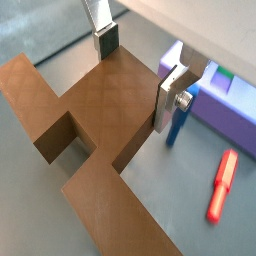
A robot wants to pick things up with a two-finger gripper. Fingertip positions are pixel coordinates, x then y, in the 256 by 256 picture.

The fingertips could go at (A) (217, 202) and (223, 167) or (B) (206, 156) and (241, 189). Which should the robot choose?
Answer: B

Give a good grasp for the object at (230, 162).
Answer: [[207, 176], [233, 196]]

